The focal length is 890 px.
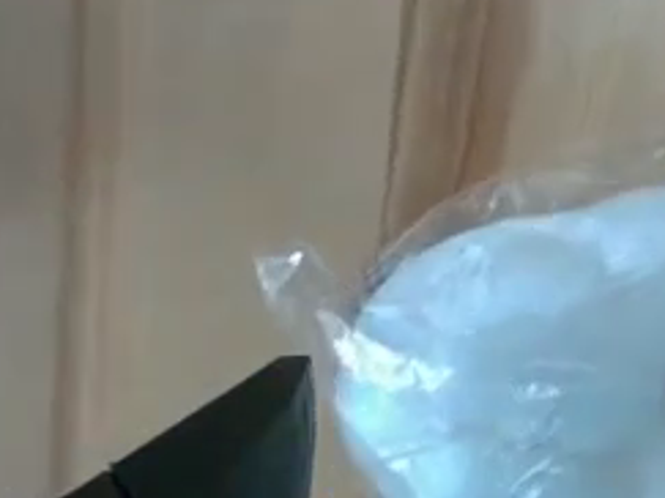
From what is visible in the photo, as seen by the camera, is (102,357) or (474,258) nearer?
(474,258)

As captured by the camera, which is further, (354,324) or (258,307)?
(258,307)

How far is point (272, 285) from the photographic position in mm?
154

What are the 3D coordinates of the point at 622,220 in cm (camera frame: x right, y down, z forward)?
(4.1, -0.4, 12.1)

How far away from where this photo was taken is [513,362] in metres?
0.12

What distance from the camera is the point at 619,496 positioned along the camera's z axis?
0.403 feet

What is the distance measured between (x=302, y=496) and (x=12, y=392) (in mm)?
85

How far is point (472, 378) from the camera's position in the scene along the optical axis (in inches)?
4.94

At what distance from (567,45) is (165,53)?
0.07 meters

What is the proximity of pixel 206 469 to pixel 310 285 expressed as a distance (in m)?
0.08

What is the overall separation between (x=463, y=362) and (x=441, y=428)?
10 mm

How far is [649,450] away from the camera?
12.1 centimetres

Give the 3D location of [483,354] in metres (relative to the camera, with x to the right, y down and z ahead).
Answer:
(0.022, 0.015, 0.125)

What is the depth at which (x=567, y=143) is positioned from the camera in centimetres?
14.0

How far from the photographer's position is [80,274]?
16.1 centimetres

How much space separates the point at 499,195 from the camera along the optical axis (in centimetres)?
14.3

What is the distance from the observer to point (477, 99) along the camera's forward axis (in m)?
0.14

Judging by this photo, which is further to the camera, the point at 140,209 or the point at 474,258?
the point at 140,209

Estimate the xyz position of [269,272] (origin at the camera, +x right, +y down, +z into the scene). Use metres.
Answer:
(-0.010, 0.004, 0.154)
